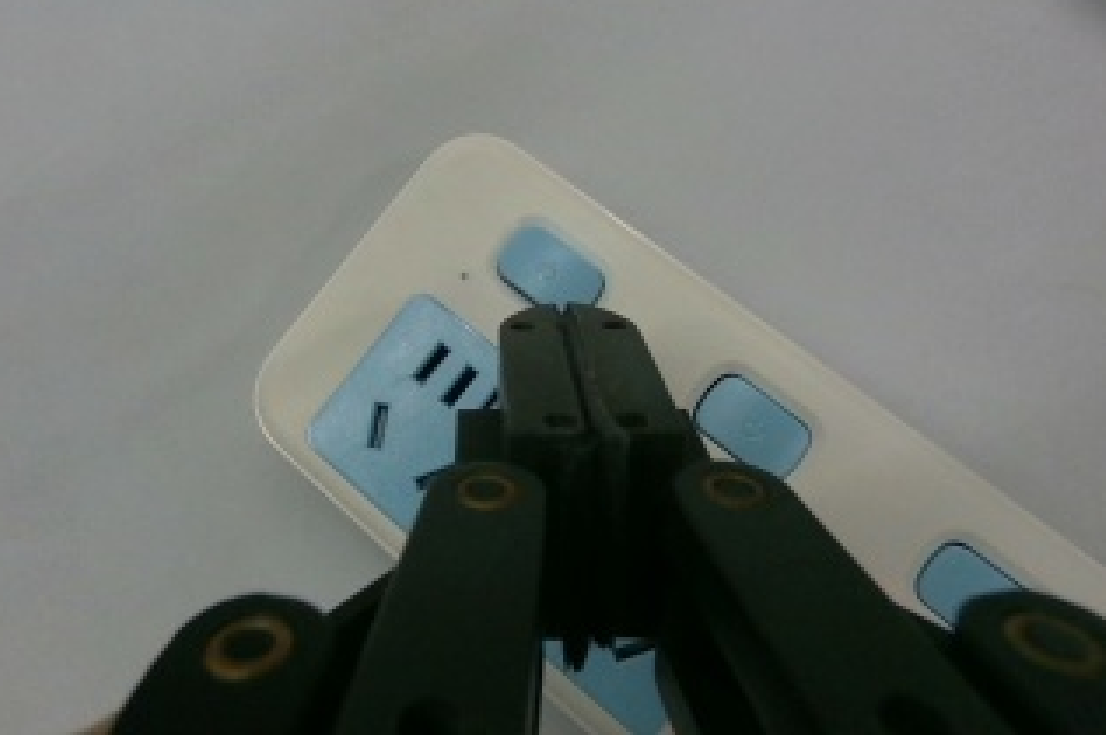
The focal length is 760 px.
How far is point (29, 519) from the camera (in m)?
0.173
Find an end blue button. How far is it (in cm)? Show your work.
Pixel: (551, 267)
Endpoints: (509, 243), (591, 302)
Span in the image = √((591 − 509)² + (302 − 243)²) = 101 px
Physical span ≈ 1.8 cm
Depth = focal length × physical span ÷ span in the image = 760 × 1.8 ÷ 101 = 13.5 cm
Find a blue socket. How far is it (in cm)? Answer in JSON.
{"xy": [407, 386], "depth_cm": 13.5}
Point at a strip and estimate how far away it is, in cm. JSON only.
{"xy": [460, 194], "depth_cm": 14.0}
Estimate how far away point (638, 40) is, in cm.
17.1
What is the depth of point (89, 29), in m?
0.193
